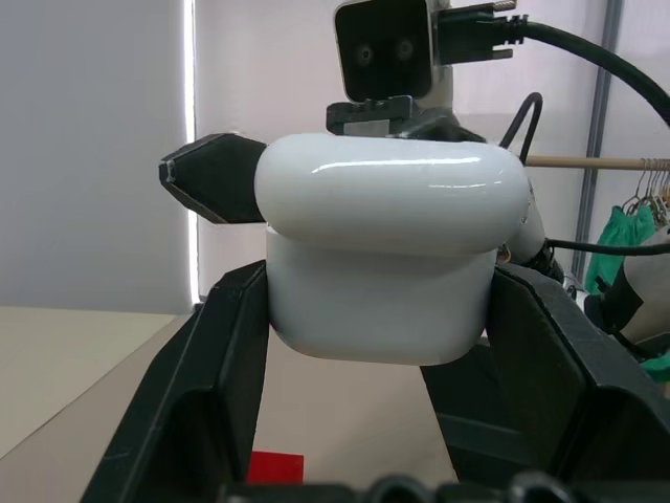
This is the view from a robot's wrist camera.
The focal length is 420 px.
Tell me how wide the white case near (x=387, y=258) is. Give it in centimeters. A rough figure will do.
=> Around 5cm across.
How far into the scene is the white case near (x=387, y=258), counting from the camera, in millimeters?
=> Around 87mm.
